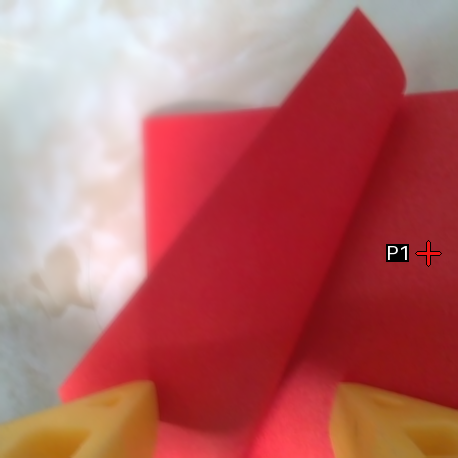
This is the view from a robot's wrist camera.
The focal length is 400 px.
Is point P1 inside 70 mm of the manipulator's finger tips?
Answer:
yes
